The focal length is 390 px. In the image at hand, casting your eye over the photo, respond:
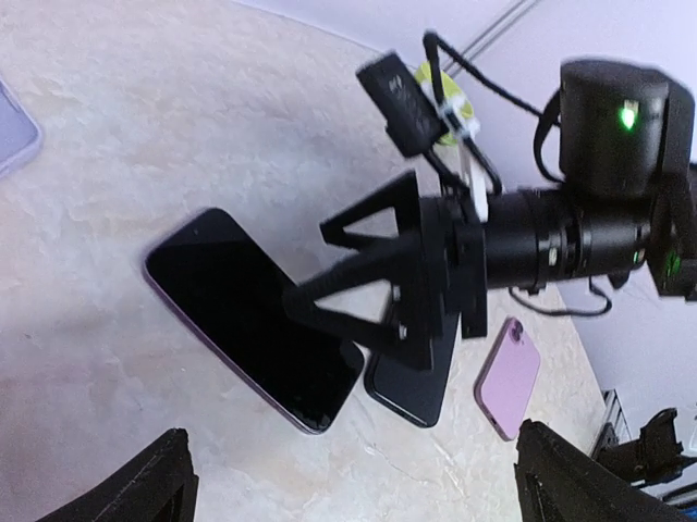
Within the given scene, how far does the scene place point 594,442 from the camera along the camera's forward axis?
1.450 ft

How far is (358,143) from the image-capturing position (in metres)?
0.400

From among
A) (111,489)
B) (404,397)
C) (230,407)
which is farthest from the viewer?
(404,397)

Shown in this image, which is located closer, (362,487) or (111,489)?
(111,489)

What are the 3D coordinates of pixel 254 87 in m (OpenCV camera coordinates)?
(-0.092, -0.167, 0.336)

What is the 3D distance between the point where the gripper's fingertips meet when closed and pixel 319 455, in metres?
0.134

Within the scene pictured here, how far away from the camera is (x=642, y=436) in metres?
0.372

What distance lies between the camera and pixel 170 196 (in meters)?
0.230

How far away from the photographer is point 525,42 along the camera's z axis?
63.1 cm

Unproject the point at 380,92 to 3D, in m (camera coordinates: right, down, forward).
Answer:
(0.015, -0.080, 0.171)

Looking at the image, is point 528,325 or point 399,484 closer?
point 399,484

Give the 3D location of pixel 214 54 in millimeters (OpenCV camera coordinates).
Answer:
(-133, -203, 324)

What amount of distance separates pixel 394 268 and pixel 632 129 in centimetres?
13.1

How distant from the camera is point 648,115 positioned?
0.431 ft

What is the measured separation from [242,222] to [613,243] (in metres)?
0.233

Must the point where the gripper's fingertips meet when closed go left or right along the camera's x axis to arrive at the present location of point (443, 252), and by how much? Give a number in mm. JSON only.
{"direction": "right", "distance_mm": 39}

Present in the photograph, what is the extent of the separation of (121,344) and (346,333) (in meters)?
0.118

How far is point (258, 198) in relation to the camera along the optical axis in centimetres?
27.7

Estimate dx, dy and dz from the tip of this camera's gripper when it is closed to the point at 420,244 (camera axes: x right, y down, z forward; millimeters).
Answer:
(29, -58, 70)

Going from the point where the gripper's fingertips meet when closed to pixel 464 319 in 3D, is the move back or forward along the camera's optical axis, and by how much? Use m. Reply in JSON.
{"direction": "forward", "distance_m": 0.086}

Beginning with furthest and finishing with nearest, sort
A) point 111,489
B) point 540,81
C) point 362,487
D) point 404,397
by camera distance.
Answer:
point 540,81, point 404,397, point 362,487, point 111,489

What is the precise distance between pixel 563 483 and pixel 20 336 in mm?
220

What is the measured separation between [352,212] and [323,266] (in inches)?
1.96

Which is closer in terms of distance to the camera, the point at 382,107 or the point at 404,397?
the point at 382,107

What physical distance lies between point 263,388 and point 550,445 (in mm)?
163

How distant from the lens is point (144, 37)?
27.7 centimetres

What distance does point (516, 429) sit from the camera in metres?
0.327
